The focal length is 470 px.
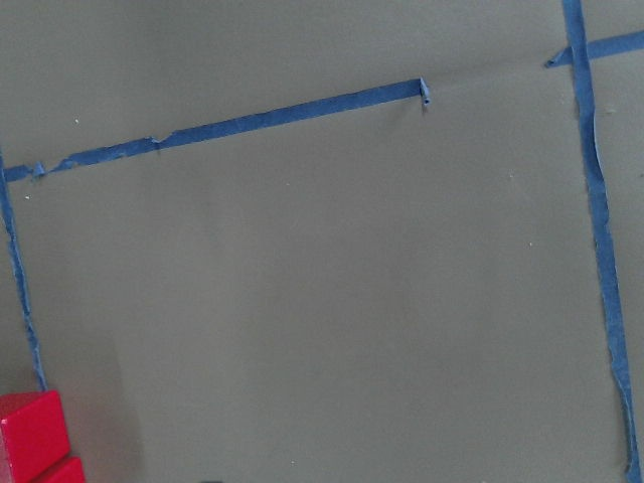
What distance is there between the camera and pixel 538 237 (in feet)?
0.928

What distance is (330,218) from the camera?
0.994ft

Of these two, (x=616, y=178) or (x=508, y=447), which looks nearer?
(x=616, y=178)

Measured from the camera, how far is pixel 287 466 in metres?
0.321

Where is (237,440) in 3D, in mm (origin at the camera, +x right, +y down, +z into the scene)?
(-60, 140, 326)

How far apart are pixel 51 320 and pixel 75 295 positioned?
0.094ft

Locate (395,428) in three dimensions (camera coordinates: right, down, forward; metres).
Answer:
(0.048, 0.124, 0.307)

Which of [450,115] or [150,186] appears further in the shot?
[150,186]

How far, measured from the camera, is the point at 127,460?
0.342m

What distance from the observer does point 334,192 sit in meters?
0.301

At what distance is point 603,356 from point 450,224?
0.122m

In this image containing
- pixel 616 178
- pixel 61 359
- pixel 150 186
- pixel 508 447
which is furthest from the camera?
pixel 61 359

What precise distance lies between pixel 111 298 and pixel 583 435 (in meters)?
0.326

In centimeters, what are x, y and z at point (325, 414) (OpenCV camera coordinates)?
(0.2, 11.7, 31.4)

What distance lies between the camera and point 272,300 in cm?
31.4

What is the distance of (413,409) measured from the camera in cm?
30.4

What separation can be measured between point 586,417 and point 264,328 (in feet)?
0.691

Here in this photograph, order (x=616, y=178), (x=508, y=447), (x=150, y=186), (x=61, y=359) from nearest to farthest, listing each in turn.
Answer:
(x=616, y=178), (x=508, y=447), (x=150, y=186), (x=61, y=359)

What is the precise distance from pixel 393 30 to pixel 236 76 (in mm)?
104

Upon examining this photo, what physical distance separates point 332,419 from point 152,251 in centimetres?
16.9

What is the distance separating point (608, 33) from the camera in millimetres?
268

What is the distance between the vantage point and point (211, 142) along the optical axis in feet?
1.025

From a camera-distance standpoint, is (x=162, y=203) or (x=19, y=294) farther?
(x=19, y=294)
